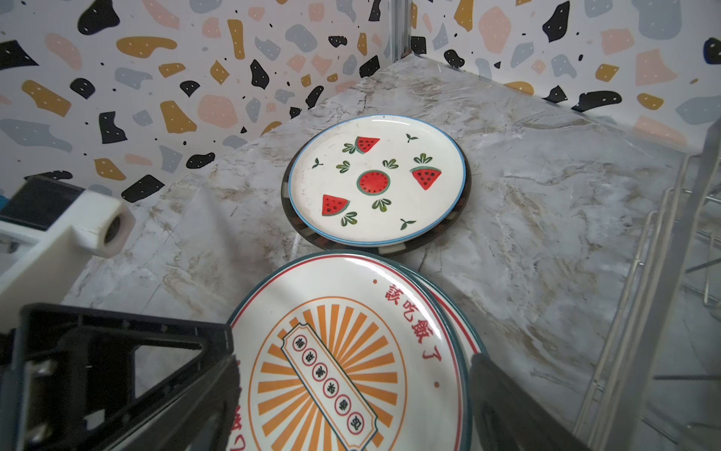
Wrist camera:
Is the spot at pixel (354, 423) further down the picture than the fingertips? yep
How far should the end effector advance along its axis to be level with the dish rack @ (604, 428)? 3.1 cm
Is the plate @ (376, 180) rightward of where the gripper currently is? yep
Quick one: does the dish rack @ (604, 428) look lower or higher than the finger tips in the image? lower
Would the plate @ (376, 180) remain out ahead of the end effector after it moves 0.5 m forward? nope
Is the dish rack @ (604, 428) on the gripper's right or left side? right
